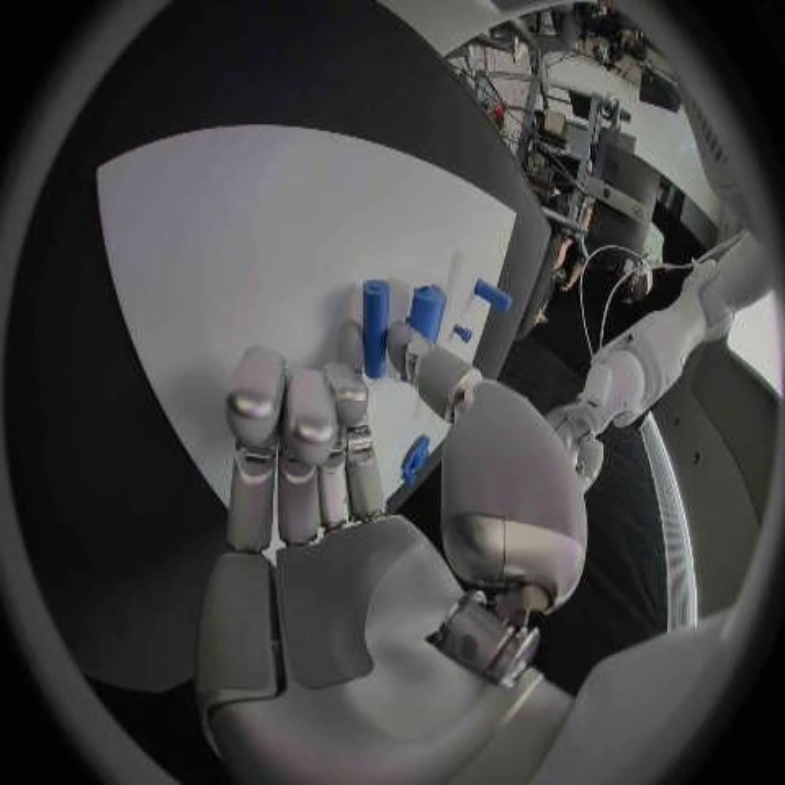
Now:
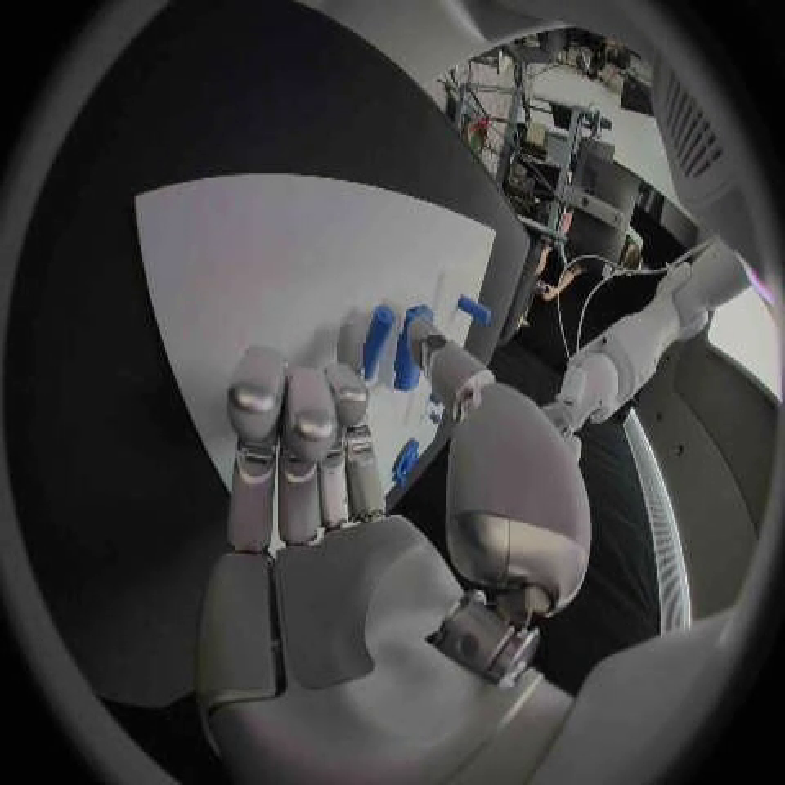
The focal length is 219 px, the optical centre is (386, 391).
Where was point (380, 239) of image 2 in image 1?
[383, 207]
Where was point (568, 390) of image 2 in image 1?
[591, 389]
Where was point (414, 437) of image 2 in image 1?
[425, 433]
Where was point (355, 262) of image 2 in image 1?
[353, 233]
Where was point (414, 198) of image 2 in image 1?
[424, 164]
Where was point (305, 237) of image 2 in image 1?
[289, 202]
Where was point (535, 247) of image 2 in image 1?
[555, 238]
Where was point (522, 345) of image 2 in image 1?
[540, 342]
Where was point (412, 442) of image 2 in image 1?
[423, 438]
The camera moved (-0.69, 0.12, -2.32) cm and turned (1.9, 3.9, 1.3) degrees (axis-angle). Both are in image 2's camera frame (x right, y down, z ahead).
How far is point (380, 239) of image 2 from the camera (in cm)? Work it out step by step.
Match in image 1: (383, 207)
Lens distortion: too large to triangulate
Depth ~ 13.7 cm
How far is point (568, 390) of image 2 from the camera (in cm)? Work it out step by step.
Match in image 1: (591, 389)
Lens distortion: too large to triangulate
Depth ~ 31.5 cm
